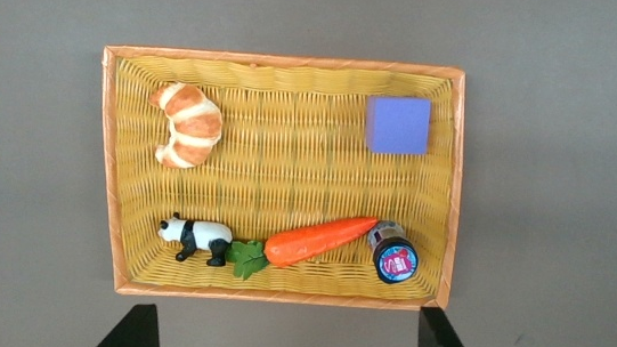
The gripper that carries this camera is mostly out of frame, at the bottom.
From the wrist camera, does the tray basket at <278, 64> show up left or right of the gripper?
The tray basket at <278, 64>? left.
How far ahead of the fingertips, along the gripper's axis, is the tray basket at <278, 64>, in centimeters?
About 32.9 centimeters.
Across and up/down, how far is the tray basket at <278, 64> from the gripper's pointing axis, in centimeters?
Shift 3.1 centimeters left and 14.4 centimeters up.
